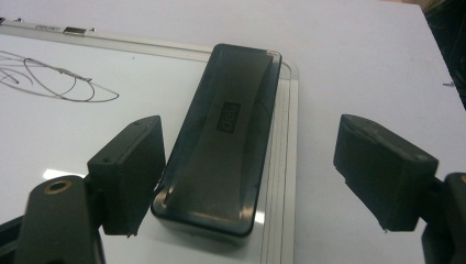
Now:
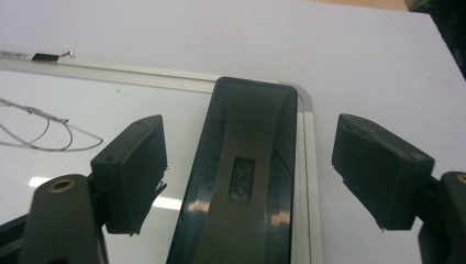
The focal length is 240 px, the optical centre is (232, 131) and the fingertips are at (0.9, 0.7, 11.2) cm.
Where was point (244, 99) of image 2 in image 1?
[235, 61]
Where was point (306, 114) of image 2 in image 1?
[292, 82]
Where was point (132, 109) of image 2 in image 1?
[143, 73]
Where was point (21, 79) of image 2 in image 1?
[54, 47]
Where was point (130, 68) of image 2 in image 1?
[143, 41]
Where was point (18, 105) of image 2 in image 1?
[51, 66]
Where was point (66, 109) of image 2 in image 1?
[90, 70]
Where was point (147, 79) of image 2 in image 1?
[157, 50]
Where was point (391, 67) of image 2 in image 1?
[377, 49]
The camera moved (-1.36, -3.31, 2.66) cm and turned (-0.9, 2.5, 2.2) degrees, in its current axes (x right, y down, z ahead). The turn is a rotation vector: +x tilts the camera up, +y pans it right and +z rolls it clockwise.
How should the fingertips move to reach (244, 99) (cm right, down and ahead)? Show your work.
Match in image 1: (235, 61)
Lens distortion: small
Without the rotation = (235, 61) rotated by (0.9, -2.5, -2.2) degrees = (222, 57)
Disparity in y = 57 − 99 = -42 px
Pixels from centre = 57 − 131 = -74 px
Depth = (focal length × move down − pixels from centre × move ahead) / disparity = (240 × (-3.31) − (-74) × 2.66) / (-42) = (-794.4 − (-196.84)) / (-42) = -597.56 / (-42) = 14.2 cm
Right of the camera = (x − centre x) × depth / focal length = (244 − 232) × 14.2 / 240 = 0.7 cm
Down from the camera = (y − centre y) × depth / focal length = (99 − 131) × 14.2 / 240 = -1.9 cm
Offset = (right, down, depth) − fingertips = (0.7, -1.9, 14.2) − (0.9, 0.7, 11.2) = (-0.2, -2.6, 3.0) cm
Would the fingertips close on that exact spot? no
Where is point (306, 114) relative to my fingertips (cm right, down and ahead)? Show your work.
Match in image 1: (292, 82)
Lens distortion: small
Without the rotation = (292, 82) rotated by (0.9, -2.5, -2.2) degrees = (279, 76)
Disparity in y = 76 − 114 = -38 px
Pixels from centre = 76 − 131 = -55 px
Depth = (focal length × move down − pixels from centre × move ahead) / disparity = (240 × (-3.31) − (-55) × 2.66) / (-38) = (-794.4 − (-146.3)) / (-38) = -648.1 / (-38) = 17.1 cm
Right of the camera = (x − centre x) × depth / focal length = (306 − 232) × 17.1 / 240 = 5.3 cm
Down from the camera = (y − centre y) × depth / focal length = (114 − 131) × 17.1 / 240 = -1.2 cm
Offset = (right, down, depth) − fingertips = (5.3, -1.2, 17.1) − (0.9, 0.7, 11.2) = (4.4, -1.9, 5.9) cm
Would the fingertips close on that exact spot? no
